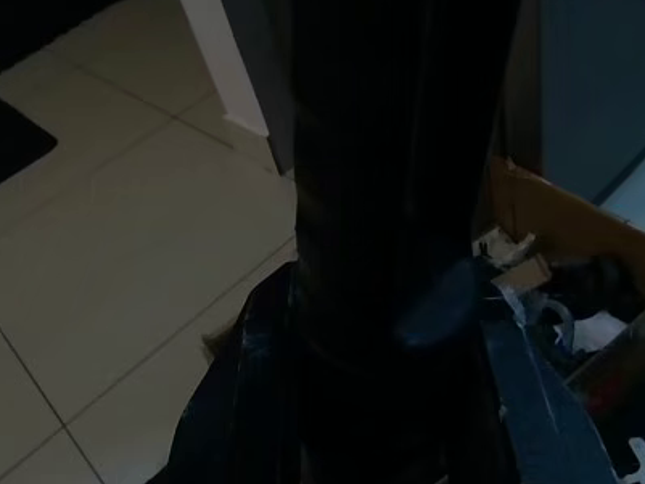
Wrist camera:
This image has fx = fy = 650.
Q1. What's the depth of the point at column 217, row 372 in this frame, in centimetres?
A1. 8.3 centimetres.

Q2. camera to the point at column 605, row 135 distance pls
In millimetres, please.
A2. 882 millimetres.

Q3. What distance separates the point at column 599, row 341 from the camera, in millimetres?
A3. 722 millimetres.

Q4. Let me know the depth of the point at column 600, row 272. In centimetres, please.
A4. 74.1 centimetres.

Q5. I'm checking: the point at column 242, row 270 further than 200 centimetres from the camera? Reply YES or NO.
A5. NO.

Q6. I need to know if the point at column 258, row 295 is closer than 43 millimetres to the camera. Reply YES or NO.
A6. NO.

